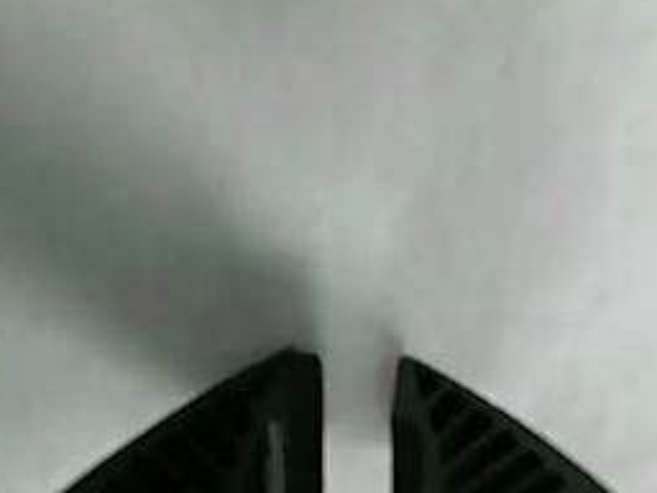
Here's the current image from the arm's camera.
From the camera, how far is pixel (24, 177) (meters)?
0.126m
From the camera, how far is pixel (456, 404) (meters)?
0.125m
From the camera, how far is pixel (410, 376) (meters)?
0.130m
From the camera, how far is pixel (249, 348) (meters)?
0.137m
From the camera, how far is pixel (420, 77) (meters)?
0.123m
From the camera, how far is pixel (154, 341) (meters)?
0.135m
